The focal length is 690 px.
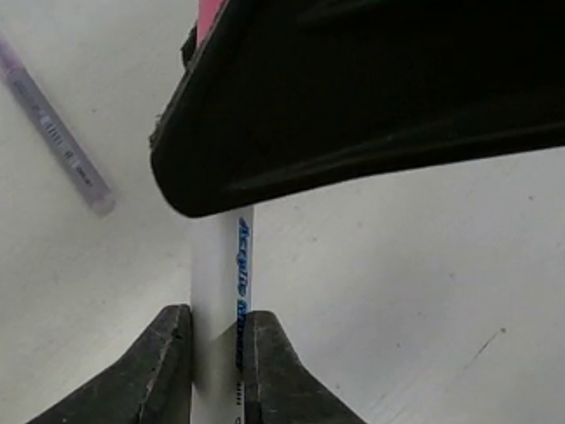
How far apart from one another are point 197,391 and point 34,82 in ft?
0.760

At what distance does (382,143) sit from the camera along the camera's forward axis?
0.325 ft

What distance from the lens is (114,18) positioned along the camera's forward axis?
1.156ft

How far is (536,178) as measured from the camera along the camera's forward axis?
360 millimetres

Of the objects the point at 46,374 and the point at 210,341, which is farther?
the point at 46,374

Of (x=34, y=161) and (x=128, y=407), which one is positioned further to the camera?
(x=34, y=161)

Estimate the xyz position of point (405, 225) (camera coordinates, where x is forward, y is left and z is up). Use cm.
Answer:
(33.7, -5.9, -0.7)

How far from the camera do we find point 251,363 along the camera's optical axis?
0.353ft

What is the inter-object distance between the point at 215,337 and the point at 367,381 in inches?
7.16

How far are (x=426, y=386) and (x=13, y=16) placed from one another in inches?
10.62

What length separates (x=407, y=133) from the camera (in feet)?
0.322

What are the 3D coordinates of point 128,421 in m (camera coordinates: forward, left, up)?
(0.083, 0.019, -0.026)

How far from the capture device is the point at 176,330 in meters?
0.126

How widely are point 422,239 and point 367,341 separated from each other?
0.193ft

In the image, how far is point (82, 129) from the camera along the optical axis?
32.6 centimetres

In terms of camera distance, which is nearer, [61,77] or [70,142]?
[70,142]

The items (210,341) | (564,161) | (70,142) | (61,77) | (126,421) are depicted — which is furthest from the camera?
(564,161)

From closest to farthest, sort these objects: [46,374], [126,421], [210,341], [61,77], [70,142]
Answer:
1. [126,421]
2. [210,341]
3. [46,374]
4. [70,142]
5. [61,77]

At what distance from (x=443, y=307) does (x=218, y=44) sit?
25.4 cm

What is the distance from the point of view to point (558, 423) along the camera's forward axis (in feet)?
1.027

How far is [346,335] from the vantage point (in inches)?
12.24

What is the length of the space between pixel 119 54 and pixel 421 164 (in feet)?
0.903

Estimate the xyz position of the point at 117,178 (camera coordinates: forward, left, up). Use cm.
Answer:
(32.0, 7.7, 1.5)
